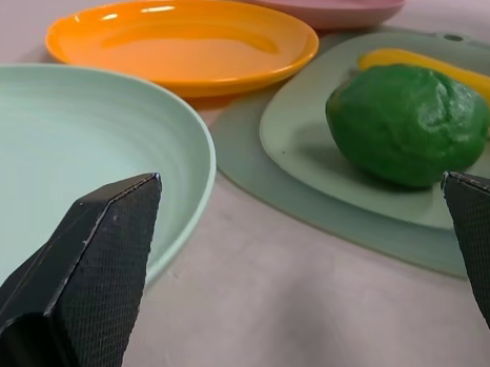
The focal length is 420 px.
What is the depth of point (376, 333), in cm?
12.8
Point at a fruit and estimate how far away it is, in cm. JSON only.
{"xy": [404, 122], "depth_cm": 16.1}
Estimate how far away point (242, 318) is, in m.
0.129
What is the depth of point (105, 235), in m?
0.071
